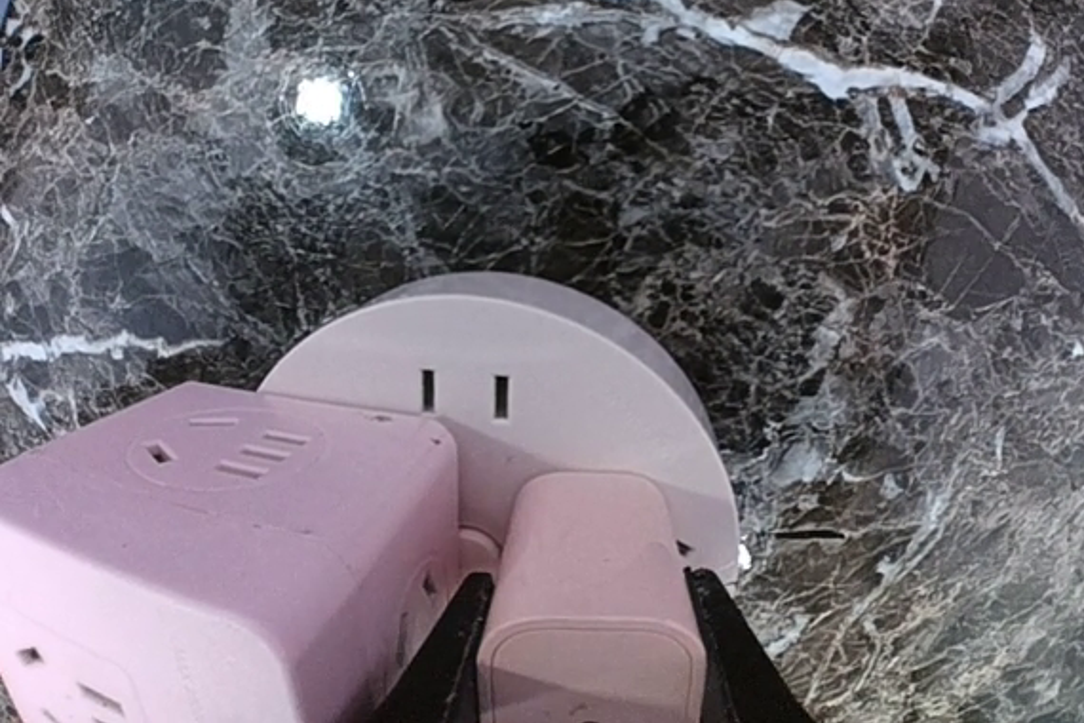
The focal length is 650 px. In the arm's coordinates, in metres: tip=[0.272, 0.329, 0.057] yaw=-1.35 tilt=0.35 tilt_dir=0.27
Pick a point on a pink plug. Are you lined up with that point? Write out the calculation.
Pink plug: pixel (580, 592)
Going straight down, the gripper lands at: (592, 601)
Offset right in the picture ≈ -0.001 m
Offset up in the picture ≈ 0.014 m
Picture right, in the arm's axes = (cos(yaw), sin(yaw)) = (cos(-1.35), sin(-1.35)) = (0.219, -0.976)
Picture up, in the arm's axes = (-sin(yaw), cos(yaw)) = (0.976, 0.219)
Move = offset right · picture right + offset up · picture up = -0.001 · (0.219, -0.976) + 0.014 · (0.976, 0.219) = (0.013, 0.004) m
Target = tip + move = (0.272, 0.329) + (0.013, 0.004) = (0.285, 0.333) m
Distance to move = √(0.013² + 0.004²) = 0.014 m
Lined up (within 0.02 m)? 0.014 < 0.02, so yes
